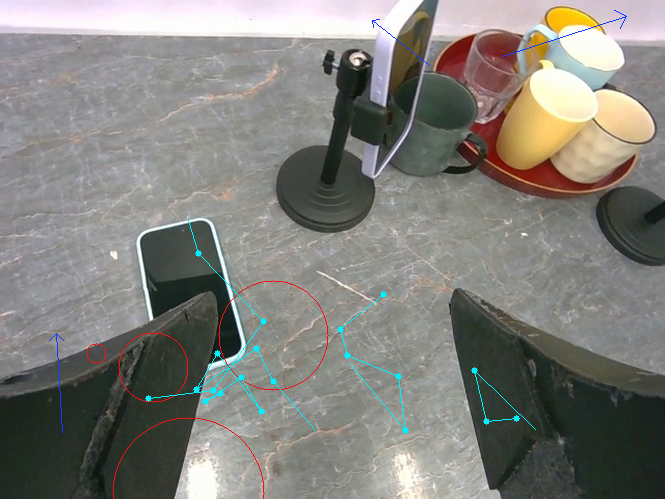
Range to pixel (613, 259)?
Around 19.3 inches
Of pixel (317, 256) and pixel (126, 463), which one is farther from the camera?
Pixel (317, 256)
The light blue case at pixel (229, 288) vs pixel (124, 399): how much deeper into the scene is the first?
Around 11.9 inches
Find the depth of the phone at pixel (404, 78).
Around 11.4 inches
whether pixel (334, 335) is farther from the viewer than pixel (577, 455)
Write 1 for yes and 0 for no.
1
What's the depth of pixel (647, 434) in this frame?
Around 2.2 inches
